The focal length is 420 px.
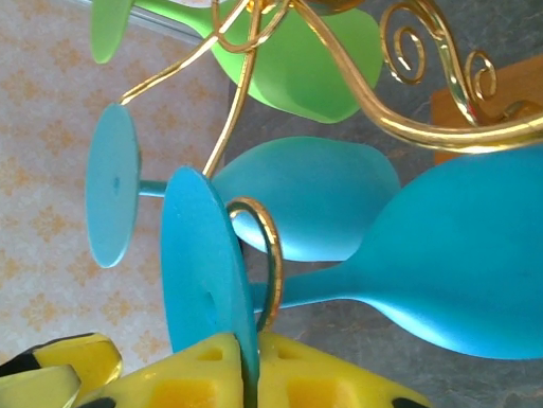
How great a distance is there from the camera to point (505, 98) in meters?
0.366

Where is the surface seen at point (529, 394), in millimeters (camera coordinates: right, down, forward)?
(215, 159, 354)

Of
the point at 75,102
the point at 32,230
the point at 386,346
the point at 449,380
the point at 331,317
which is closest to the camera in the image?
the point at 449,380

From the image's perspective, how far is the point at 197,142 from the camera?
0.828 meters

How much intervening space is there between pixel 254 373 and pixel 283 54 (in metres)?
0.207

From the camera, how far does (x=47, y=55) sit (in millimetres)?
658

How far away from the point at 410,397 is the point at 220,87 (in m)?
0.855

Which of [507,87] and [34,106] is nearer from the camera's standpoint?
[507,87]

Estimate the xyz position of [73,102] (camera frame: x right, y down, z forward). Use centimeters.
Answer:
(-33.7, -17.3, 68.3)

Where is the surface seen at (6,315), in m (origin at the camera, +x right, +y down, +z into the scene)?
(-0.409, 0.172, 0.618)

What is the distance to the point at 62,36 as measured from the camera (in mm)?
673

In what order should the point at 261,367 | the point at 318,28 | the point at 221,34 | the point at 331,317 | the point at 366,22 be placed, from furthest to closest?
the point at 331,317
the point at 366,22
the point at 221,34
the point at 318,28
the point at 261,367

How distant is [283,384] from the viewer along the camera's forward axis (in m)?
0.070

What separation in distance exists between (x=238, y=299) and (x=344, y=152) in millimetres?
183

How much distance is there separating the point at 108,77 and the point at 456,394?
27.43 inches

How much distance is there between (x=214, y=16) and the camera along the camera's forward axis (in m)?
0.167

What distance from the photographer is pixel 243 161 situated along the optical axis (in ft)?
0.760

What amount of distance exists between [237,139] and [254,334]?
0.681 metres

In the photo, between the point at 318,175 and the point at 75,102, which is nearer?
the point at 318,175

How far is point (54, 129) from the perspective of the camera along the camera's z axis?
2.179 feet

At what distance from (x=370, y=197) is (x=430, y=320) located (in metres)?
0.130

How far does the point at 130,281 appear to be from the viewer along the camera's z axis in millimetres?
740
